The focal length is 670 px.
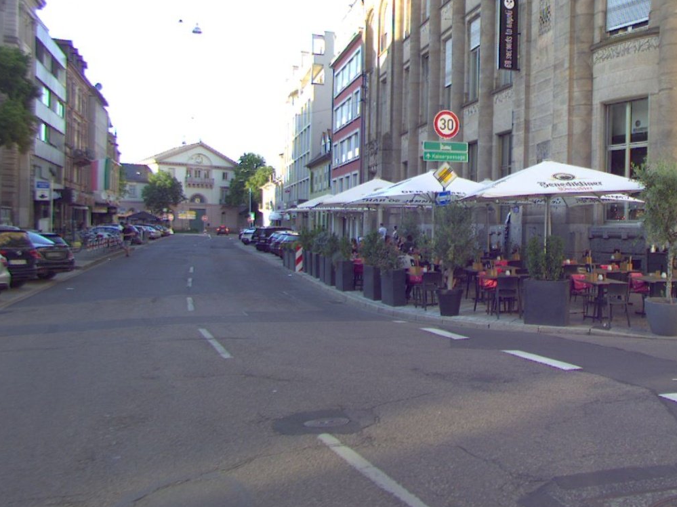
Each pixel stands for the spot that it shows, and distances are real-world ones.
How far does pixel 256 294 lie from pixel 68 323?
589cm

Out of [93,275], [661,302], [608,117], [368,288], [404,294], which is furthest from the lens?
[93,275]

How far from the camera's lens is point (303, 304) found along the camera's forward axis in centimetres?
1586

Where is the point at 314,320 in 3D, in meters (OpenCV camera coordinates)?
(-0.40, 1.19, 12.69)

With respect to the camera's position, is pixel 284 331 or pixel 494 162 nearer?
pixel 284 331

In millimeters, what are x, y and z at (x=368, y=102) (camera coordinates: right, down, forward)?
(2200, -10399, 48052)

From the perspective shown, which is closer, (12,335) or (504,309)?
(12,335)

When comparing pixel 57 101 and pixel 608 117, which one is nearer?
pixel 608 117

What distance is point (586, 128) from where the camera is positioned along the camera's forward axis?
64.8 feet

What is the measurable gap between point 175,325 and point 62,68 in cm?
6160

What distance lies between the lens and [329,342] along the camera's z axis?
978 cm

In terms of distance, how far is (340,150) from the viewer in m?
56.9

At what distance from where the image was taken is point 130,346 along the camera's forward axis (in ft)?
31.8

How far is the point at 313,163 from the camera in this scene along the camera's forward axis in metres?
71.8

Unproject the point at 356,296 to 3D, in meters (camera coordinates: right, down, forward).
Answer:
(0.48, 1.01, 16.83)

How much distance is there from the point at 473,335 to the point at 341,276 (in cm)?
851

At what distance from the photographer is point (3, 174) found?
4951 centimetres

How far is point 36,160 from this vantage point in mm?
56810

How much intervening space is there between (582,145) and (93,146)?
6961 centimetres

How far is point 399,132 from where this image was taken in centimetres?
4032

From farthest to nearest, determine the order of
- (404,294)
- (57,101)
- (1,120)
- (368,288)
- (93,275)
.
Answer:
(57,101), (1,120), (93,275), (368,288), (404,294)

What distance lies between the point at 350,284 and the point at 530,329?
752 cm

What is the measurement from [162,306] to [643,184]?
10.1 m
